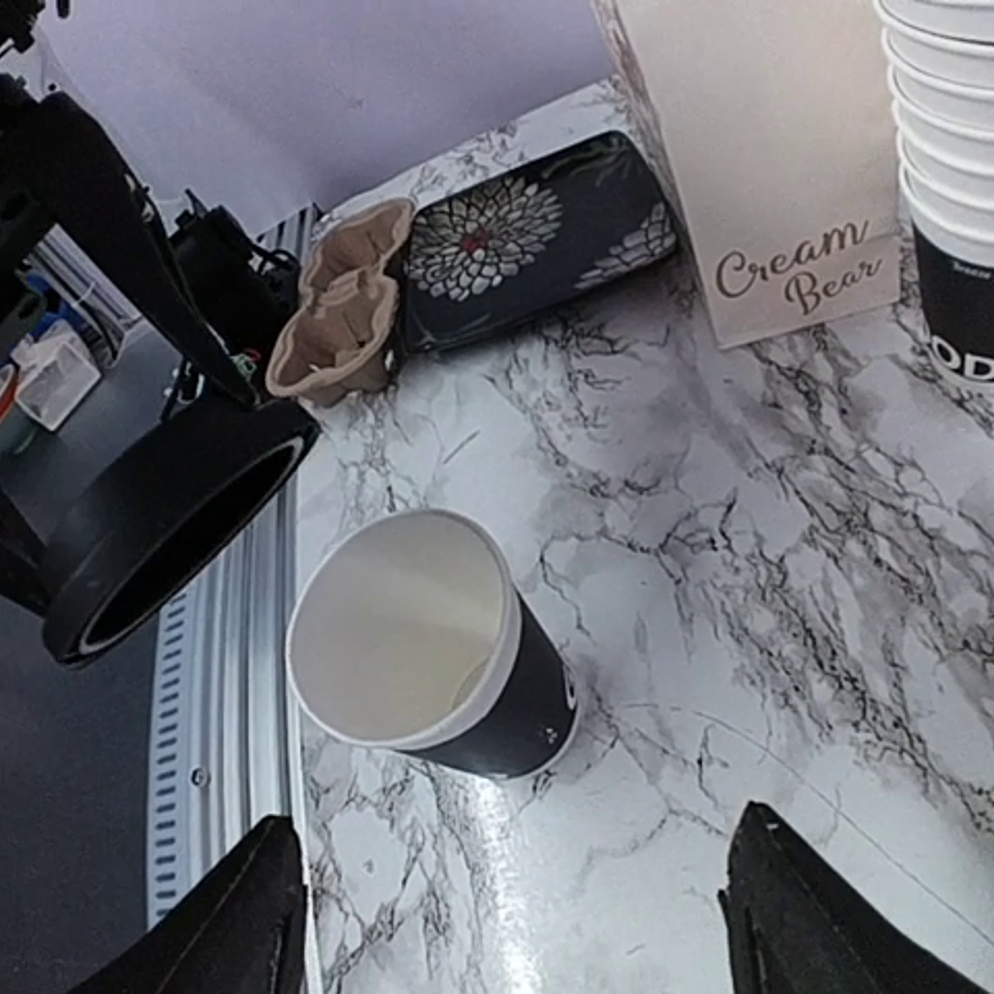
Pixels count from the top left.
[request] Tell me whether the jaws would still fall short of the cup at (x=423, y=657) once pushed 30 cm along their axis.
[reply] No
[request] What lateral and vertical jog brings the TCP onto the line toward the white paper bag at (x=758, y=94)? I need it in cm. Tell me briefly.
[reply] Approximately 11 cm right and 13 cm up.
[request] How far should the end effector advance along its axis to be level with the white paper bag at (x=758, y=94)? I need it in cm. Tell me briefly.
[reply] 25 cm from the fingertips.
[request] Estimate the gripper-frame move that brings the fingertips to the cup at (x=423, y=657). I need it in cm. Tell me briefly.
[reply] You'd move 3 cm left, 9 cm down and 15 cm forward.
